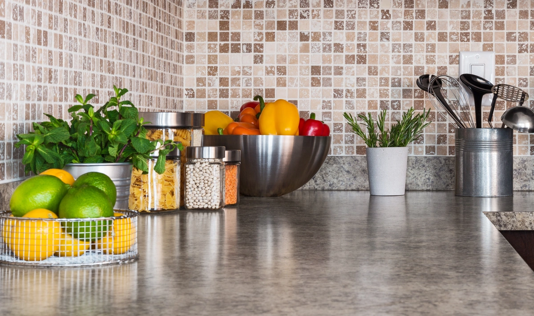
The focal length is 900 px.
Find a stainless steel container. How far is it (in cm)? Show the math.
Location: (274, 160)
Endpoints: (204, 142), (323, 161)
Apparent span = √((323 − 204)² + (161 − 142)²) = 121 px
True span ≈ 24.6 cm
Distance = focal length × true span / apparent span = 900 × 24.6 / 121 = 183.0 cm
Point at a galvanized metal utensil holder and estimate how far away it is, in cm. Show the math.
Location: (484, 162)
Endpoints: (483, 196), (484, 128)
Apparent span = √((484 − 483)² + (196 − 128)²) = 68 px
True span ≈ 14.3 cm
Distance = focal length × true span / apparent span = 900 × 14.3 / 68 = 189.3 cm
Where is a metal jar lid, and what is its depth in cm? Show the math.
Location: (172, 119)
Endpoints: (139, 116), (203, 120)
Apparent span = √((203 − 139)² + (120 − 116)²) = 64 px
True span ≈ 11.4 cm
Distance = focal length × true span / apparent span = 900 × 11.4 / 64 = 160.3 cm
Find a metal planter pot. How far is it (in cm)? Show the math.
Location: (112, 172)
Endpoints: (69, 163), (129, 187)
Apparent span = √((129 − 69)² + (187 − 163)²) = 65 px
True span ≈ 9.8 cm
Distance = focal length × true span / apparent span = 900 × 9.8 / 65 = 135.7 cm
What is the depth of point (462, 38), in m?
2.09
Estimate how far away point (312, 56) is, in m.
2.10
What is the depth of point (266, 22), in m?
2.12
